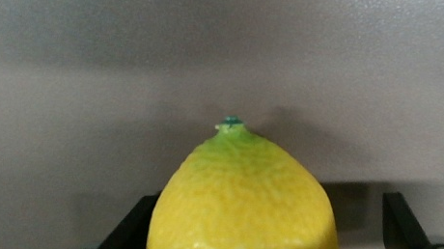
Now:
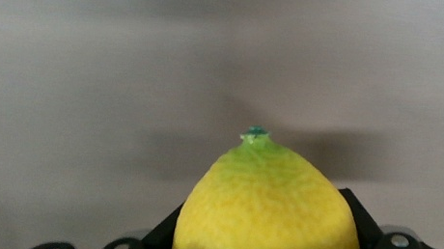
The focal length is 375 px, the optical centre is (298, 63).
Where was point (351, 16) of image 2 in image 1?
out of view
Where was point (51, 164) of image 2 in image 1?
out of view
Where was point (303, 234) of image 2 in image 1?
moved
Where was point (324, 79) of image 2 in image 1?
[63, 39]
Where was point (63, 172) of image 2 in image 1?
out of view
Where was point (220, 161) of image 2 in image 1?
moved
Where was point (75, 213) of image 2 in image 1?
out of view
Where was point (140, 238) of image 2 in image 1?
on the gripper
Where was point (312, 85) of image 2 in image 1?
[47, 47]
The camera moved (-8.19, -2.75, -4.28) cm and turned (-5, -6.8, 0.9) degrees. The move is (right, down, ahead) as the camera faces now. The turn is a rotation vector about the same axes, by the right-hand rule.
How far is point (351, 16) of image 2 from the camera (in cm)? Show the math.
In image 1: out of view, so can't triangulate
Depth by eye ≈ 17.6 cm
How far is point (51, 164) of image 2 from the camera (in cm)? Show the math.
In image 1: out of view, so can't triangulate
Depth by eye ≈ 21.1 cm
